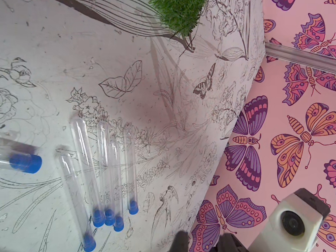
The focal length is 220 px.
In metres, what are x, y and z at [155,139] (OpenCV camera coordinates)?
(-0.018, 0.021, 0.383)

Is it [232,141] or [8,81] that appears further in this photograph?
[232,141]

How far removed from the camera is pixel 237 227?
2.361 ft

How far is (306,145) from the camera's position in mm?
667

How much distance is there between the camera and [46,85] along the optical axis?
215mm

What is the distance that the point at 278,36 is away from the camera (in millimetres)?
724

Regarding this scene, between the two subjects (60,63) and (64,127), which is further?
(64,127)

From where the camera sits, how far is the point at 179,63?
0.361 metres

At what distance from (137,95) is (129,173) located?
11.6cm

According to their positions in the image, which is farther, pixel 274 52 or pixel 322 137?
pixel 274 52

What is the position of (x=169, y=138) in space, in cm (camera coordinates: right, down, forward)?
(0.5, 2.3, 42.0)

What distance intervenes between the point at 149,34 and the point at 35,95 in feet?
0.474

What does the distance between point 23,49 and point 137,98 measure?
0.142 m

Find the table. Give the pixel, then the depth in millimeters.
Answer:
[72, 31], 215 millimeters

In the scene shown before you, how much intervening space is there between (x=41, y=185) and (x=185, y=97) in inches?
10.01

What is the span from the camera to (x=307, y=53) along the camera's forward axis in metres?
0.703

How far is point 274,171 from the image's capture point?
699 mm

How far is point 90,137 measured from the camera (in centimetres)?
27.3
